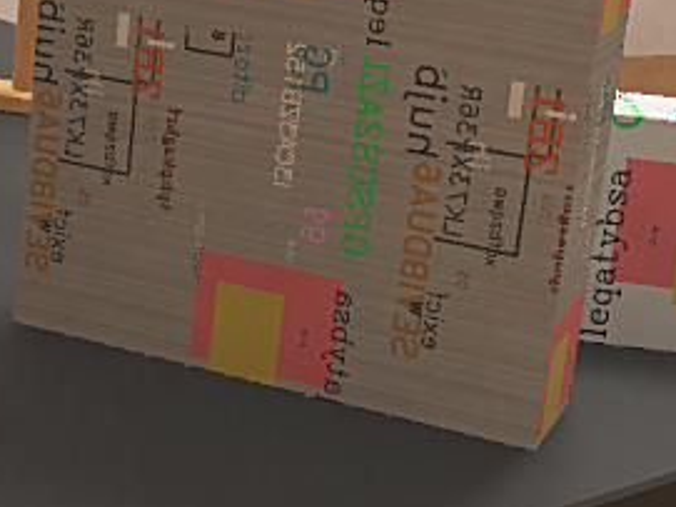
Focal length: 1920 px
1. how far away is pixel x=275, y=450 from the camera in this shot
614 mm
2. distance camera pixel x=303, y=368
661 mm
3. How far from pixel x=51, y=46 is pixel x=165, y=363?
118 mm
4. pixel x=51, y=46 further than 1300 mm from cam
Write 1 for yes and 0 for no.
0
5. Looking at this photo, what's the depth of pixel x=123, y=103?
660 mm
